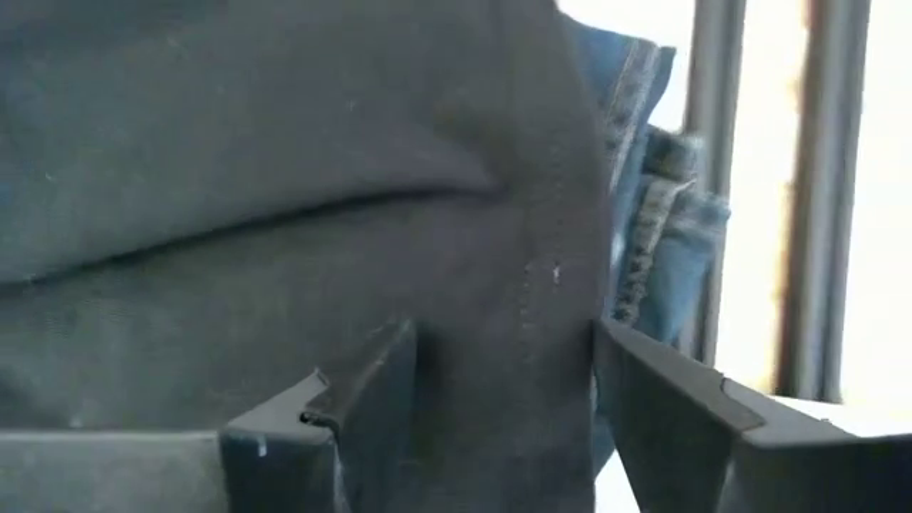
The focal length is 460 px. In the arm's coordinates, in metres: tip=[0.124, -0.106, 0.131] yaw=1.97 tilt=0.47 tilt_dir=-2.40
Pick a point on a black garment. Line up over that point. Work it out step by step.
Black garment: pixel (302, 170)
Going straight down, the gripper lands at: (502, 336)
Error right in the image ≈ -0.053 m
Error up in the image ≈ 0.043 m
Image right, in the arm's axes = (cos(yaw), sin(yaw)) = (cos(1.97), sin(1.97)) = (-0.389, 0.921)
Image up, in the arm's axes = (-sin(yaw), cos(yaw)) = (-0.921, -0.389)
Move = error right · image right + error up · image up = -0.053 · (-0.389, 0.921) + 0.043 · (-0.921, -0.389) = (-0.019, -0.066) m
Goal = tip + move = (0.124, -0.106) + (-0.019, -0.066) = (0.105, -0.172) m
Length of the move = √((-0.019)² + (-0.066)²) = 0.069 m
Lined up already (within 0.02 m)? 0.069 ≥ 0.02, so no
